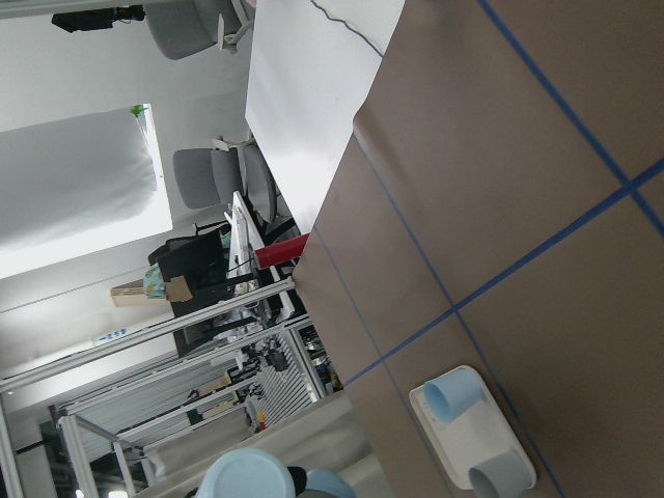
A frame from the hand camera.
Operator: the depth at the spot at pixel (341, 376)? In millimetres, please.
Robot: It's 1504 mm away.
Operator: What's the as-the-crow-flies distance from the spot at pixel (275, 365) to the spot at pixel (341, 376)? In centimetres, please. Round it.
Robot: approx 94 cm
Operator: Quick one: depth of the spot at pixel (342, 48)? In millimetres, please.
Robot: The camera is 1089 mm from the spot at pixel (342, 48).
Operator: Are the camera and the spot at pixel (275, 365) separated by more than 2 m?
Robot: yes
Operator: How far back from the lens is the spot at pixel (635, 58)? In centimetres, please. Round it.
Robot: The depth is 44 cm.
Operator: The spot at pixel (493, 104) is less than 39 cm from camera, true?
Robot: no
